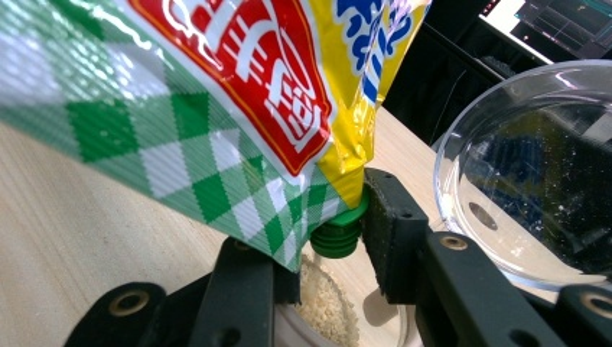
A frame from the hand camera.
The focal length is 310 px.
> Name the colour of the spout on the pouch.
The spout is green.
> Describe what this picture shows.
A black gripper holds a colourful spouted pouch by its spout above a container with pale granules in it, with a clear round container nearby on a light wood surface.
> In this photo, does the point at (507, 48) lie less than 940 mm from the point the shot was taken from?
No.
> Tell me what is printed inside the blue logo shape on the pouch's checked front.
The logo shape is red, with white lettering.
